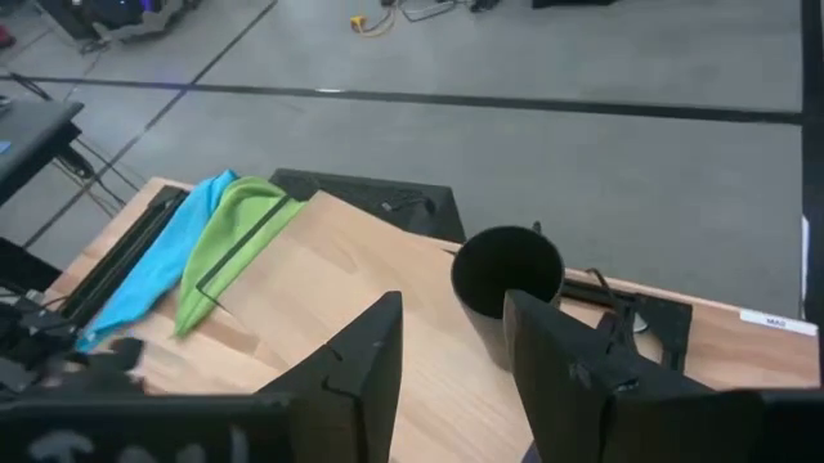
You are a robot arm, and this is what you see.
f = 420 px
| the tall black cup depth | 32.8cm |
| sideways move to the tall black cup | right: 6.3cm |
